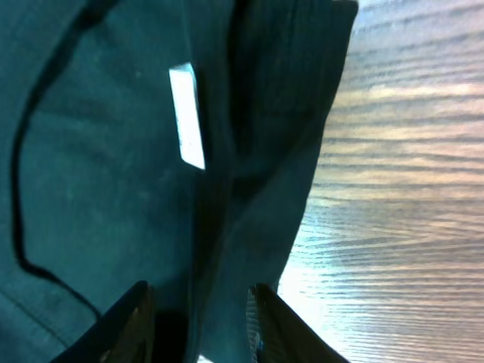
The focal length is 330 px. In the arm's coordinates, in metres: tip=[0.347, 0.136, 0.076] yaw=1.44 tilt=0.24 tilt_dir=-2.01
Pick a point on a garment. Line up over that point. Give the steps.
Garment: at (59, 210)
Spot straight below the gripper: (224, 229)
Error right in the image ≈ -0.078 m
Error up in the image ≈ 0.000 m
Image right, in the arm's axes = (cos(yaw), sin(yaw)) = (cos(1.44), sin(1.44)) = (0.130, 0.991)
Image up, in the arm's axes = (-sin(yaw), cos(yaw)) = (-0.991, 0.130)
Move = error right × image right + error up × image up = -0.078 × (0.130, 0.991) + 0.000 × (-0.991, 0.130) = (-0.010, -0.077) m
Target = tip + move = (0.347, 0.136) + (-0.010, -0.077) = (0.337, 0.059) m
Distance to move = √((-0.010)² + (-0.077)²) = 0.078 m
Lined up before moving (within 0.02 m)? 0.078 ≥ 0.02, so no
